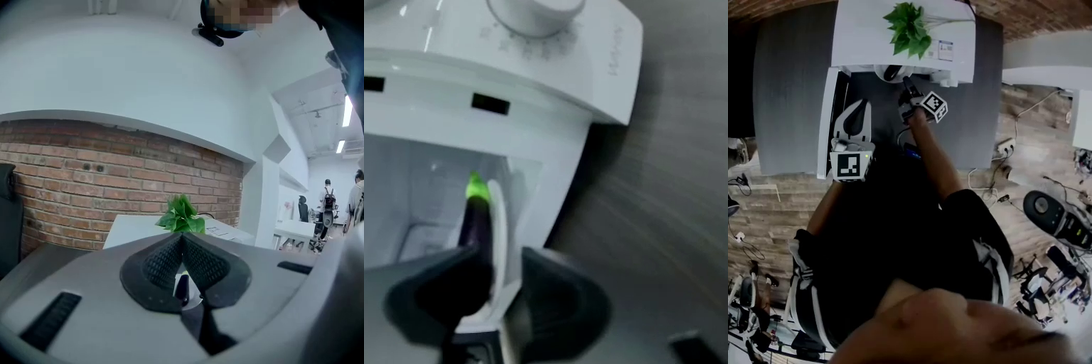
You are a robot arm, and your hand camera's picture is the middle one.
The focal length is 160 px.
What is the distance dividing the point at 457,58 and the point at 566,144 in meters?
0.10

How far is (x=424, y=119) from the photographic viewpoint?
0.222 feet

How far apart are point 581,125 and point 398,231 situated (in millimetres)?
386

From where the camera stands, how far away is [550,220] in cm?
15.0

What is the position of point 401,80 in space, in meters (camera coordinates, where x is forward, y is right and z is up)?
(0.051, -0.076, 0.058)

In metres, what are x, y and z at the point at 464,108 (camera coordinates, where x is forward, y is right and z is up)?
(0.077, -0.046, 0.045)

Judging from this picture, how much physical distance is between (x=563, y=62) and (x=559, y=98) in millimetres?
21

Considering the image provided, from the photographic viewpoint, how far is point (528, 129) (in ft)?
0.34

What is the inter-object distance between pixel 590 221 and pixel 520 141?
9.0 centimetres

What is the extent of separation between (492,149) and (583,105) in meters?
0.06

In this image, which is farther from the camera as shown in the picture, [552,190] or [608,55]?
[552,190]

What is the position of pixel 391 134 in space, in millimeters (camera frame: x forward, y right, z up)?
(60, -89, 29)

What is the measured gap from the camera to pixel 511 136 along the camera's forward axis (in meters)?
0.10

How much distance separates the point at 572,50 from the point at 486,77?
4.6 centimetres

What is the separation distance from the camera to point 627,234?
110mm

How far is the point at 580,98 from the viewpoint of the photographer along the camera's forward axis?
8.1 cm

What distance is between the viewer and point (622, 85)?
0.09 meters

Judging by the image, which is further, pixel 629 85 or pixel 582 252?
pixel 582 252

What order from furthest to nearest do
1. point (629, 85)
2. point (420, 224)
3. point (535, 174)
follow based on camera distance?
point (420, 224) → point (535, 174) → point (629, 85)

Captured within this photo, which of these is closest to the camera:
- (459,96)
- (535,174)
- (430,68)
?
(430,68)

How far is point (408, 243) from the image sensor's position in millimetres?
246

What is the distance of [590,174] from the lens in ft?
0.48

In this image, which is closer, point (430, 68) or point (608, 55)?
point (430, 68)
